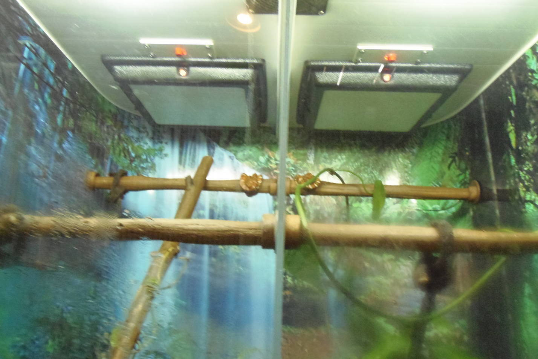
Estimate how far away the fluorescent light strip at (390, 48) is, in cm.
79.1
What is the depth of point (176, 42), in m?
0.790
